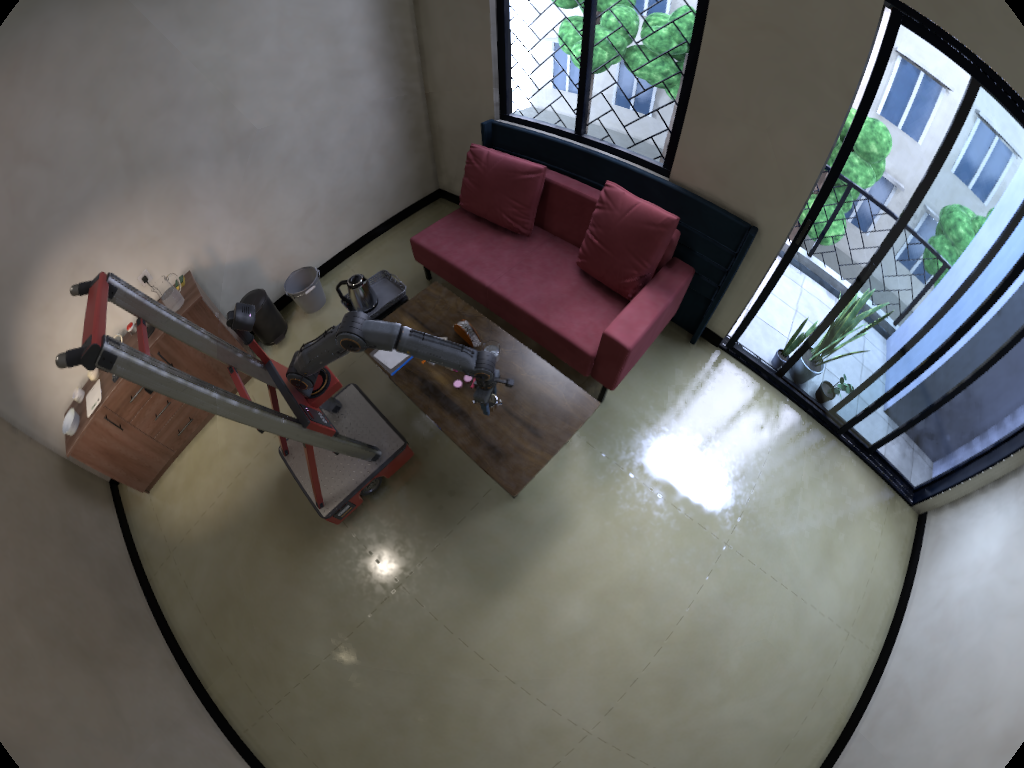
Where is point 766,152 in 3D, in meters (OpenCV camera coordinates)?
(1.178, -1.072, 1.229)

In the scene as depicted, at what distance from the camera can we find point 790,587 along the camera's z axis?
1487 millimetres

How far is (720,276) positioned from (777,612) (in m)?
1.928

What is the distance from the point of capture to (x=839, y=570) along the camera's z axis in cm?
147.9

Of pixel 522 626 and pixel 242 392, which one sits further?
pixel 522 626

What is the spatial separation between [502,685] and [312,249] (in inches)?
120.51

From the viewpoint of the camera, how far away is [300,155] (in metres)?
1.914

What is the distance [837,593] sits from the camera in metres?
1.409

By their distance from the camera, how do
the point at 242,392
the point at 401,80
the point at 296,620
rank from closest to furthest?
the point at 242,392 → the point at 296,620 → the point at 401,80

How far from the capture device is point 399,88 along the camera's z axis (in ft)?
6.920

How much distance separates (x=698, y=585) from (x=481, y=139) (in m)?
3.166

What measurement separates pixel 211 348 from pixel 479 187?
1.803 m

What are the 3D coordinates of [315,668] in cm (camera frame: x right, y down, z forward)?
(-100.4, 145.4, 135.0)

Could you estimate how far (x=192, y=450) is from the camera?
194.3cm

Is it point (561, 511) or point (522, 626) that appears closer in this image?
point (522, 626)

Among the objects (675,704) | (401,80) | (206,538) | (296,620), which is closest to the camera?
(675,704)

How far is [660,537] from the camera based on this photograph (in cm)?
170.9

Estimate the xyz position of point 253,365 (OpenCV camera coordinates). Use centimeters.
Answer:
(-105.0, -7.5, 128.0)

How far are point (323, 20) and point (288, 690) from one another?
384.6 cm

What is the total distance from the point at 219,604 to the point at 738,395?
3.443m

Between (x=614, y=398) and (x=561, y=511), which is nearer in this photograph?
(x=561, y=511)

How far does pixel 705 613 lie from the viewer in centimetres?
148.5

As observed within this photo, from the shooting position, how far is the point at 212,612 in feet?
4.675
